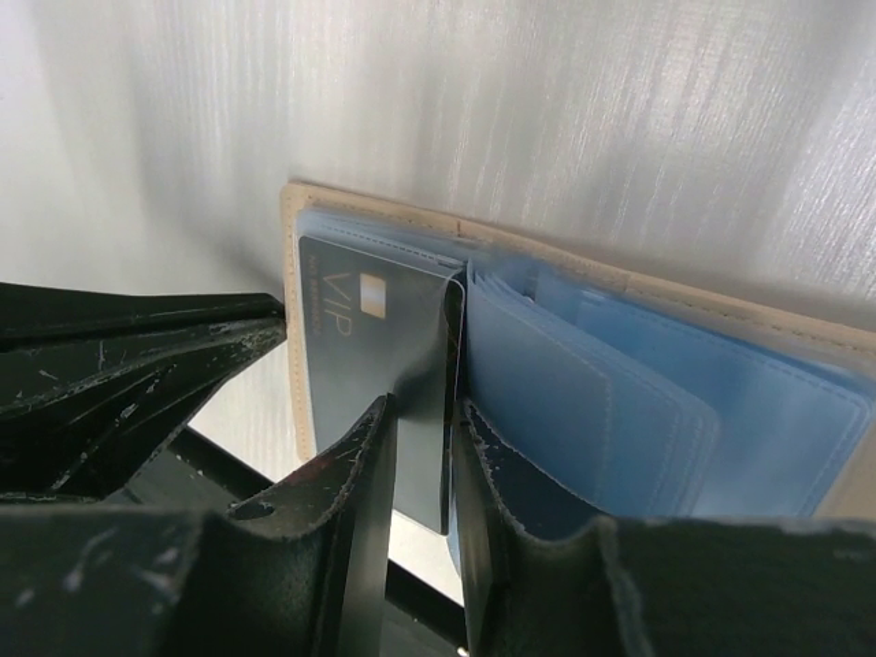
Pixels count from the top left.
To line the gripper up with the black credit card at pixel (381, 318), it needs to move 1 cm left.
